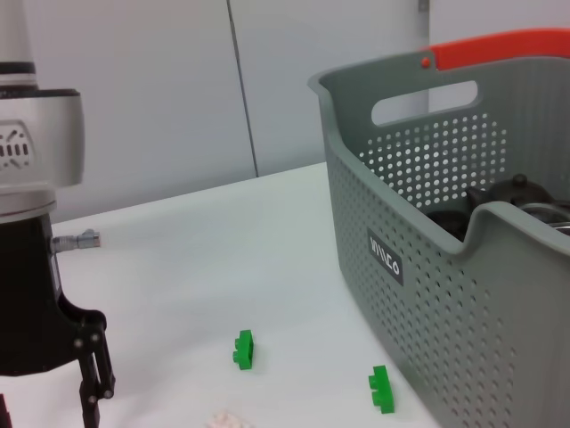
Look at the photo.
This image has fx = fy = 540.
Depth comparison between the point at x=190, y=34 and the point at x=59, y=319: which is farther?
the point at x=190, y=34
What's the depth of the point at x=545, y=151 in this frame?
approximately 21.5 inches
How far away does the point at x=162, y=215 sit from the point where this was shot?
approximately 27.4 inches
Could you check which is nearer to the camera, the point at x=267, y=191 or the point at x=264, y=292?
the point at x=264, y=292
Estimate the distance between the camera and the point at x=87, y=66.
approximately 26.3 inches
